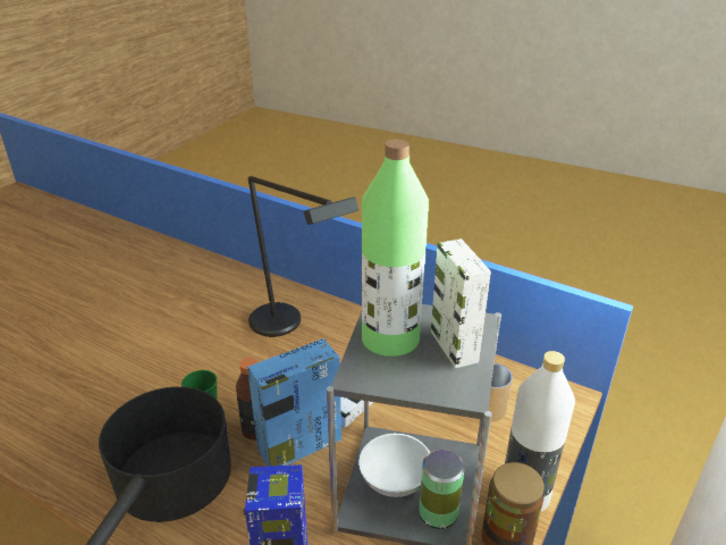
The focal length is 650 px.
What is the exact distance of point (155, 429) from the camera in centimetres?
121.8

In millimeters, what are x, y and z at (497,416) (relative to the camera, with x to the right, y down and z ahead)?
(264, 282, 1253)

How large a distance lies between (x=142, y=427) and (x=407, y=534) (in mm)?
514

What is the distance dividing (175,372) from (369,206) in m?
0.743

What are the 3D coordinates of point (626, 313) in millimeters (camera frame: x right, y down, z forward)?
(506, 79, 1208)

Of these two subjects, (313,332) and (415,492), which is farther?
(313,332)

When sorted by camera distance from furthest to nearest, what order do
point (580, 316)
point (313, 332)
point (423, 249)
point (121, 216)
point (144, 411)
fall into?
point (121, 216)
point (313, 332)
point (580, 316)
point (144, 411)
point (423, 249)

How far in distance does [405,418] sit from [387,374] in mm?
387

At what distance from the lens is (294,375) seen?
107.6cm

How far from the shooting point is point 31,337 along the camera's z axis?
4.867 ft

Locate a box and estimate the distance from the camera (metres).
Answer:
(459, 302), 0.865 metres

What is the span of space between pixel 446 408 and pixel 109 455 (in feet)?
2.001

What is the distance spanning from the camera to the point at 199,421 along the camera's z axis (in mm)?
1220

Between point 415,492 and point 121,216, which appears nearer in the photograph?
point 415,492

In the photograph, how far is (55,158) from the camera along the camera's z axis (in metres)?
1.972

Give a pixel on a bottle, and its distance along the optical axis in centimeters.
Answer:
(393, 254), 85.0 centimeters

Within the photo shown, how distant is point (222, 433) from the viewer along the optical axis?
1091 mm

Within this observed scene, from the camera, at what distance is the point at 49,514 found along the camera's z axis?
1.843 meters

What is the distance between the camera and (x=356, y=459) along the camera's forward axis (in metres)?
1.170

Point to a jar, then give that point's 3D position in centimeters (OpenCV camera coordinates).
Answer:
(513, 505), at (22.2, 34.4, 94.1)
